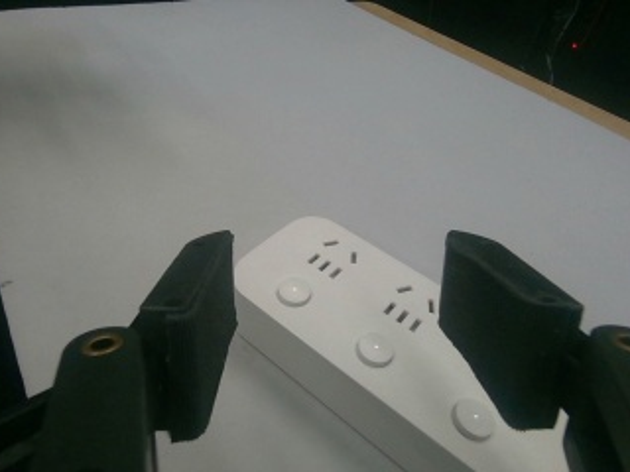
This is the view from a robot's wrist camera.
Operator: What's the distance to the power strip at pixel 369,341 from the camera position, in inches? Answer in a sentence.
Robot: The power strip at pixel 369,341 sits 6.7 in from the camera.
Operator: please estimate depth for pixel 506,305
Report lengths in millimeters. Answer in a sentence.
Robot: Pixel 506,305 sits 79 mm from the camera.
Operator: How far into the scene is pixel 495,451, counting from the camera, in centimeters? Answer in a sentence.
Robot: Relative to the camera, pixel 495,451 sits at a depth of 14.7 cm.
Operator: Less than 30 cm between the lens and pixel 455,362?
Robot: yes
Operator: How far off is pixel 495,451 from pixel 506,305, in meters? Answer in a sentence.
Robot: Pixel 506,305 and pixel 495,451 sit about 0.095 m from each other.
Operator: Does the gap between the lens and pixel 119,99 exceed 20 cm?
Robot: yes
